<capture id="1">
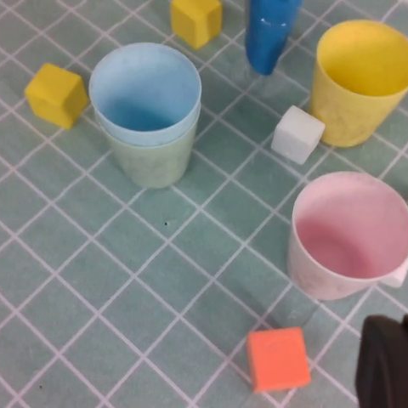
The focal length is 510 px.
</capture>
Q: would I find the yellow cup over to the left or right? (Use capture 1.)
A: right
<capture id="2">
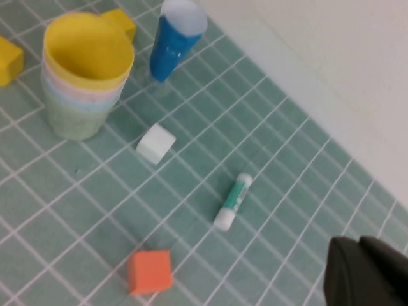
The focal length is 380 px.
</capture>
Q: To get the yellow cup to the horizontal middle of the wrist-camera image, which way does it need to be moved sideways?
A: right
